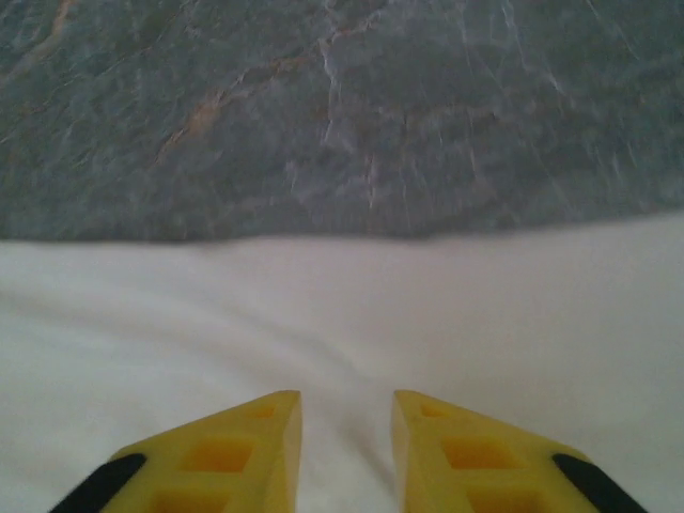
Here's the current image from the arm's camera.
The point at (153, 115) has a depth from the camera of 20 cm.
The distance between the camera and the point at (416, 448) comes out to 7 cm.
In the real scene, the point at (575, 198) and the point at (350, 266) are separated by 8 cm, point to point.
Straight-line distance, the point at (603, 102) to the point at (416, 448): 13 cm.
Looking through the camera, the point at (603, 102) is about 14 cm away.
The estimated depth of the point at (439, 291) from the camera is 13 cm.
